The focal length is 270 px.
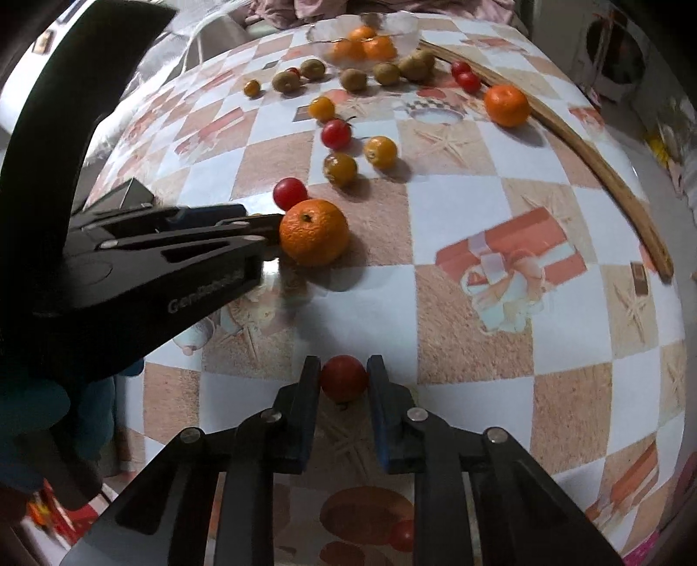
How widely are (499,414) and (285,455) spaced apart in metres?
0.109

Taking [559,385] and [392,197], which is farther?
[392,197]

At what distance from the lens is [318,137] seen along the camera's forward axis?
0.184 meters

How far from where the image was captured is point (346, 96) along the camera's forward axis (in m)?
0.195

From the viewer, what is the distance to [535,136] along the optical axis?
146 millimetres

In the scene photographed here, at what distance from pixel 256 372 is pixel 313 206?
0.316 feet

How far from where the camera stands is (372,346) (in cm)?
13.4

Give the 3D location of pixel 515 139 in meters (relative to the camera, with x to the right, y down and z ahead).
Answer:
(0.136, -0.123, 0.149)

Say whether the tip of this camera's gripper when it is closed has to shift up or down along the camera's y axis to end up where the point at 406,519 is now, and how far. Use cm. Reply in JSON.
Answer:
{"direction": "down", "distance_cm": 8.2}

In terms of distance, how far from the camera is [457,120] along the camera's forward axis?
0.164 m

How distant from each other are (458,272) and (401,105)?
0.506 ft

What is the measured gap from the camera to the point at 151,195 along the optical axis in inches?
8.50

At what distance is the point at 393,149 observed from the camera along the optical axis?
0.146m

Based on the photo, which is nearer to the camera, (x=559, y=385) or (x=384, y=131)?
(x=559, y=385)

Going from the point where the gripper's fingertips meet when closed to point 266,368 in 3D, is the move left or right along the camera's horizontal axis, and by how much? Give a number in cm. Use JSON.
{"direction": "left", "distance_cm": 4.4}

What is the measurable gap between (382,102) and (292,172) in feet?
0.339

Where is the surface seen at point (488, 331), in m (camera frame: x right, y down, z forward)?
(0.075, 0.018, 0.123)

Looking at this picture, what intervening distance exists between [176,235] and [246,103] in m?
0.249

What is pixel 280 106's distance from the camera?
0.210m

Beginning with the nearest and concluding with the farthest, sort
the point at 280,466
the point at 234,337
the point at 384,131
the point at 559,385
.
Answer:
the point at 280,466, the point at 559,385, the point at 234,337, the point at 384,131

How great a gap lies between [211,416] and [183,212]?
4.86 inches

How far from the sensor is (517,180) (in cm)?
14.0

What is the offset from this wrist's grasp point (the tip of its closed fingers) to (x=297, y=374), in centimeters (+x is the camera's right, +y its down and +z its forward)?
(-2.5, 0.5, 0.9)

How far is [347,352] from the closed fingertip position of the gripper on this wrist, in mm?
11

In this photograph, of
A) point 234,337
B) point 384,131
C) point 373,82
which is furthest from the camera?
point 373,82

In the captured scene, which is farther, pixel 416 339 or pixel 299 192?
pixel 299 192

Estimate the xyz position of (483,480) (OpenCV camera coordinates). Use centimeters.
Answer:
(3.8, 5.0, 5.3)
